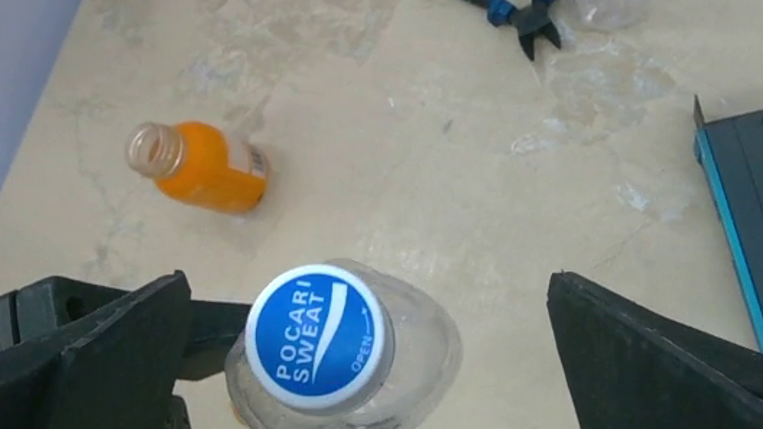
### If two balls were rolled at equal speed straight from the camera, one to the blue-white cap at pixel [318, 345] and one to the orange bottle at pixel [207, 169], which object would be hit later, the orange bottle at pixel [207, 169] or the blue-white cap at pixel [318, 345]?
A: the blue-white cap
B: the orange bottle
B

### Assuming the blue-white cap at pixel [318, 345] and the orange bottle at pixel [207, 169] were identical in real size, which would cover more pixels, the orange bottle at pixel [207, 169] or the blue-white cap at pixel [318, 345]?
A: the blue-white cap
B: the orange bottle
A

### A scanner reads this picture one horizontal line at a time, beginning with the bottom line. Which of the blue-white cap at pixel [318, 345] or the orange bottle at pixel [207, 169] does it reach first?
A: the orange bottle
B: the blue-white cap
B

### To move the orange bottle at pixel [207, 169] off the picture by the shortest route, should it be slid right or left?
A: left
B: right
A

